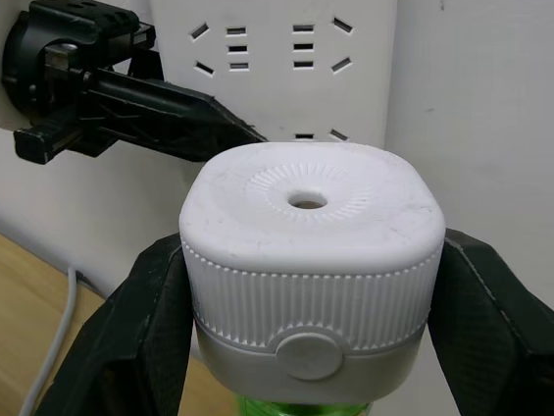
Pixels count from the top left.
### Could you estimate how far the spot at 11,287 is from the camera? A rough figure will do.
39 cm.

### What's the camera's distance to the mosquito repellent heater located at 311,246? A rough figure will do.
7 cm.

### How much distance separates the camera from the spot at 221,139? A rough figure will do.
14 cm.

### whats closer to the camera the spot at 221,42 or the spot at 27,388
The spot at 221,42.

